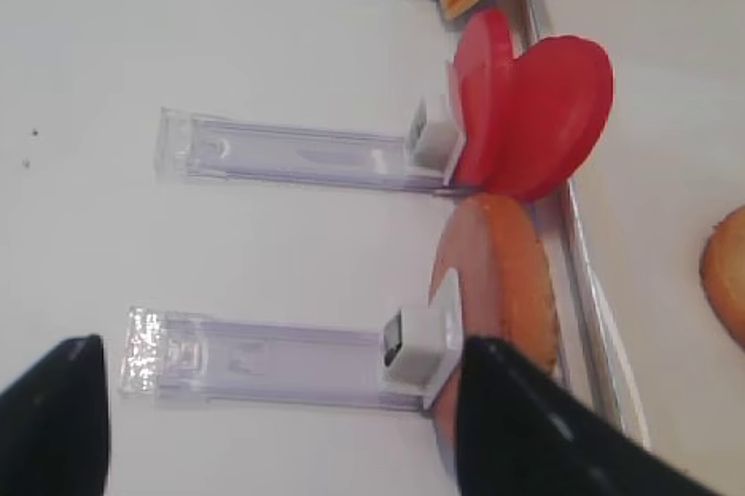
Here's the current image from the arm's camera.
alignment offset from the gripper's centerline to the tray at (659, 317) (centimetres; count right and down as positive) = (17.8, 12.0)
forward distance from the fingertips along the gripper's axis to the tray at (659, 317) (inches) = 8.4
